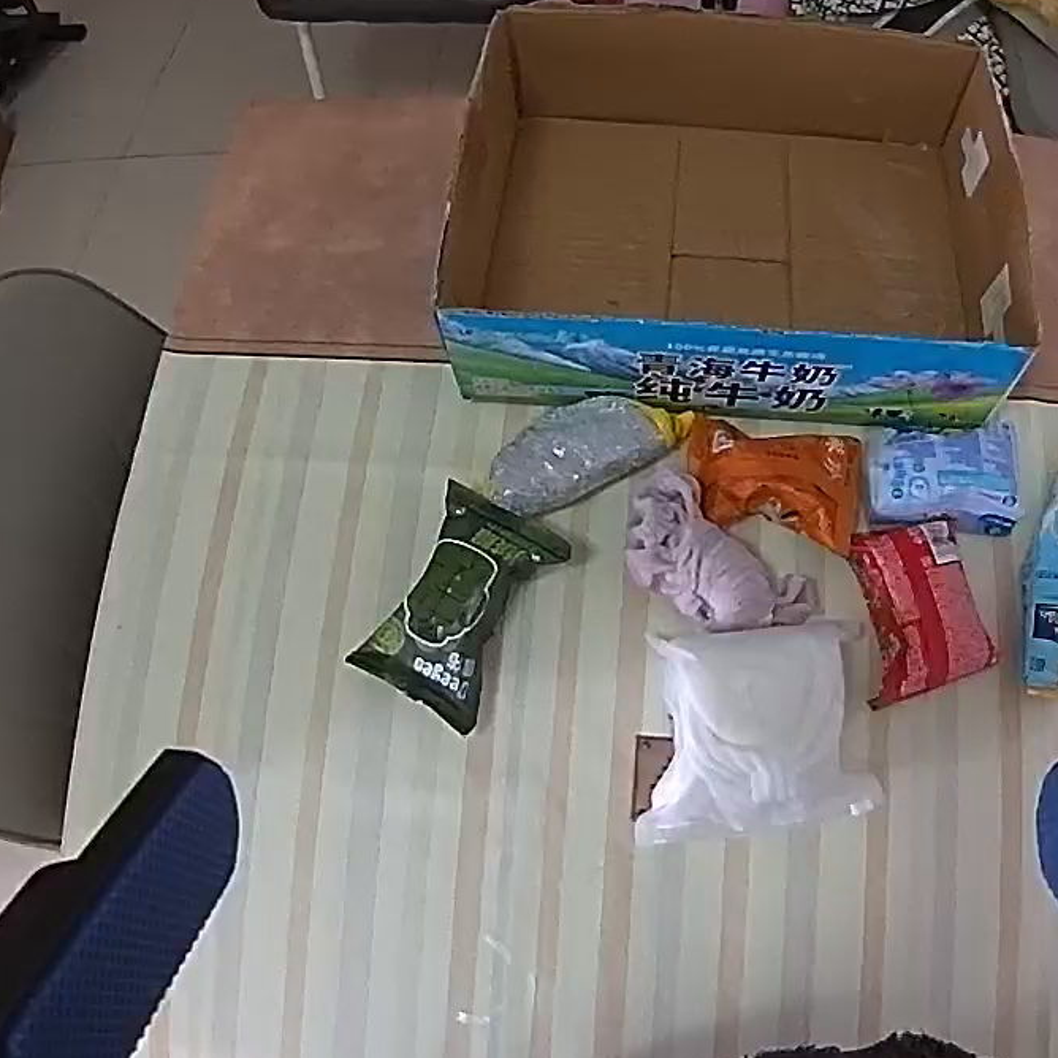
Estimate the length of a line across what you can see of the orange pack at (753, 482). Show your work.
True size ≈ 10.2 cm
Endpoints: (690, 474), (861, 498)
Apparent size = √((861 − 690)² + (498 − 474)²) = 173 px
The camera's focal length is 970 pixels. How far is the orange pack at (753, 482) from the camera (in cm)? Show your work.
Depth = focal length × true size ÷ apparent size = 970 × 10.2 ÷ 173 = 57.2 cm
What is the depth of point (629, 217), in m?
0.66
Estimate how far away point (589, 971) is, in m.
0.48
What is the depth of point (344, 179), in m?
0.68
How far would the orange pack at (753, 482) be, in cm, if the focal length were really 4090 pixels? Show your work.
Depth = focal length × true size ÷ apparent size = 4090 × 10.2 ÷ 173 = 241.1 cm
